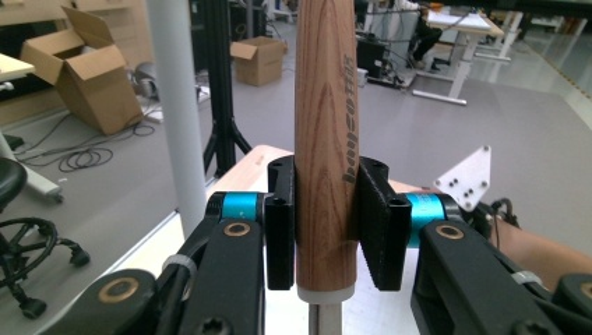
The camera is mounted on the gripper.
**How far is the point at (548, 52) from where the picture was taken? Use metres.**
4.76

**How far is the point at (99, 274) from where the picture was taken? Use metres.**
1.14

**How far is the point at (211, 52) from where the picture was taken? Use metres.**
1.30

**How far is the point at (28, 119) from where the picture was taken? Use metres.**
2.06

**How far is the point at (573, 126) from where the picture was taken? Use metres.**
2.83

